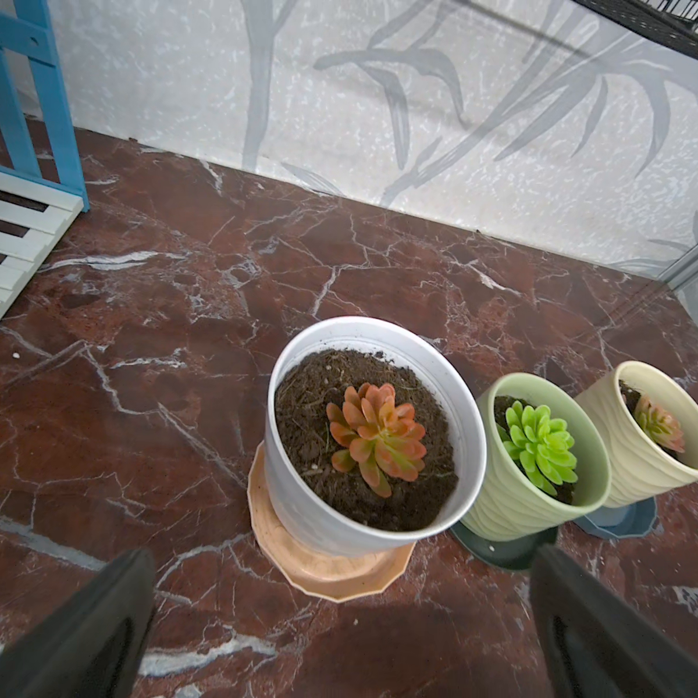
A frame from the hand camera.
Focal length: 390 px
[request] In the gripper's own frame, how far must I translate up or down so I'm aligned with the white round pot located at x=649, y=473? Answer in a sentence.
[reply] The TCP, moving up or down in the gripper's frame to center on the white round pot located at x=649, y=473, needs to go 14.5 cm down.
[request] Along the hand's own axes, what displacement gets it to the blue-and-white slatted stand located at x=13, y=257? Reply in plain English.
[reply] 26.1 cm to the left, 0.6 cm up and 24.9 cm forward from the fingertips.
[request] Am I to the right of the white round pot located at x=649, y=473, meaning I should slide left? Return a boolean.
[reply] false
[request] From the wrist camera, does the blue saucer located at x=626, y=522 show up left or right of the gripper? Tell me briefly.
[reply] Hmm, right.
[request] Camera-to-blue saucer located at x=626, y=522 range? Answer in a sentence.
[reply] The camera is 38.5 cm from the blue saucer located at x=626, y=522.
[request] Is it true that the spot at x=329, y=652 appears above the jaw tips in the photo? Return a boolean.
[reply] False.
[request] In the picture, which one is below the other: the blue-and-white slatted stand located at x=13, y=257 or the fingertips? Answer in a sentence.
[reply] The fingertips appear below the blue-and-white slatted stand located at x=13, y=257 in the picture.
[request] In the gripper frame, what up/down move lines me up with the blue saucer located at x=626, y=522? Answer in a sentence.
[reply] The TCP, moving up or down in gripper coordinates to center on the blue saucer located at x=626, y=522, needs to go 23.0 cm down.
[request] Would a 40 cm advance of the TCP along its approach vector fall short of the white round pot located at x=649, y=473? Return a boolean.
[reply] false
